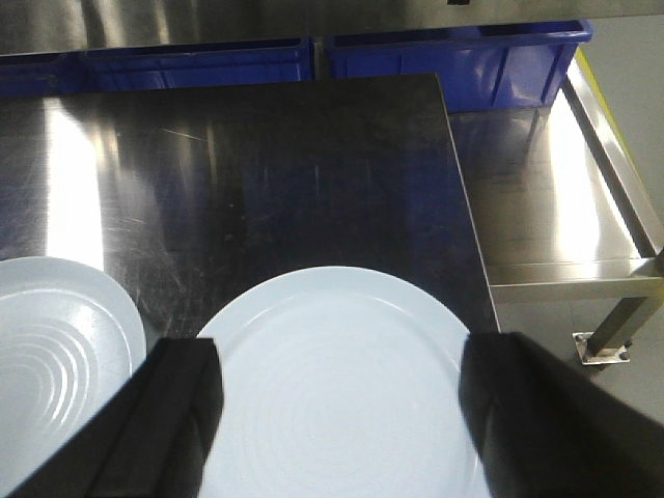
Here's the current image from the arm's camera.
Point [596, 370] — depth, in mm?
1098
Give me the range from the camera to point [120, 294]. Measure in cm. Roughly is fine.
34
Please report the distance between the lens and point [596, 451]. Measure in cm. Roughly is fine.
7
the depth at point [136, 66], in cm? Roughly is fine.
93
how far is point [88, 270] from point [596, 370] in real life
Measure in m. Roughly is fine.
1.07
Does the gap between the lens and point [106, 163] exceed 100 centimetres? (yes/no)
no
